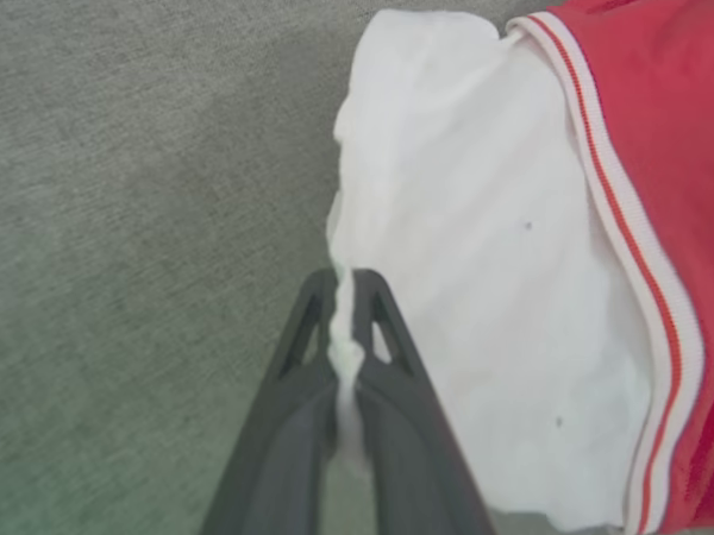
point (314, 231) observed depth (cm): 17.5
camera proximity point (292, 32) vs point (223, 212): point (223, 212)
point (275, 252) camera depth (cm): 16.8
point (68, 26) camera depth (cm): 16.7
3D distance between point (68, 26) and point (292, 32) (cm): 7.1
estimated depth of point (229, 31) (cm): 18.6
